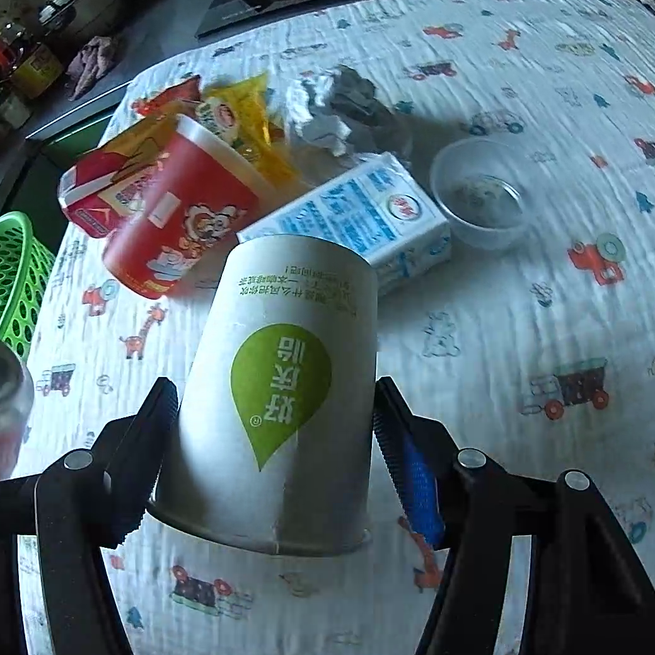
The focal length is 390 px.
Q: If a point cloud filter discards everything nearer than a cutoff distance, which of the red noodle cup at <203, 194> or the green logo could survive while the other is cut?
A. the red noodle cup B. the green logo
A: A
Q: With two side-by-side cameras at this spot, which would have the smaller pixel offset between views: the green logo or the red noodle cup at <203, 194>?
A. the red noodle cup B. the green logo
A: A
Q: Suppose the image is cut in two down the middle and only the left piece is saved. Is the red noodle cup at <203, 194> in the saved piece?
A. no B. yes
A: B
Q: If you slide a card upward over the picture from the bottom, which of the red noodle cup at <203, 194> or the green logo disappears later?
A. the green logo B. the red noodle cup
A: B
